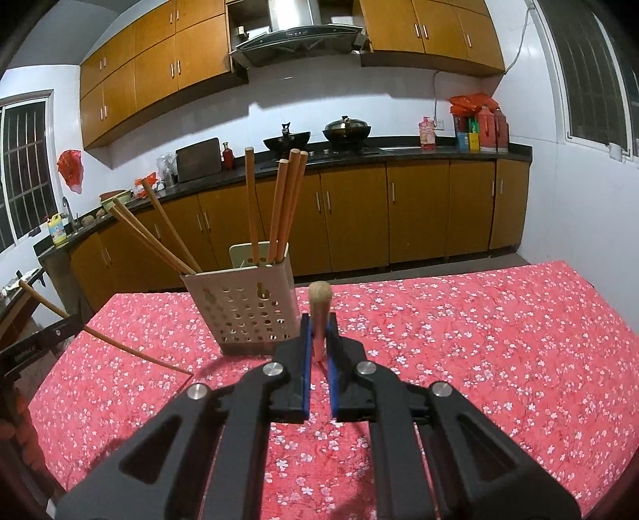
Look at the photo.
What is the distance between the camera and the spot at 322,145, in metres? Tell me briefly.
The spot at 322,145 sits about 1.70 meters away.

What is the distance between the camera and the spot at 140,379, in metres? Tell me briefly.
The spot at 140,379 sits about 0.28 meters away.

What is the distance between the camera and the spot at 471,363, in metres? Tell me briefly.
The spot at 471,363 sits about 0.25 meters away.

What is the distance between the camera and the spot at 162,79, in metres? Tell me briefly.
The spot at 162,79 sits about 1.11 meters away.

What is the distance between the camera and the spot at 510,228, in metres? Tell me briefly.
The spot at 510,228 sits about 1.41 meters away.

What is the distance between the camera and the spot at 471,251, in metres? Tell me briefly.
The spot at 471,251 sits about 1.51 meters away.

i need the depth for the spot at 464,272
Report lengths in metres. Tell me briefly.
I'd estimate 1.45 meters.

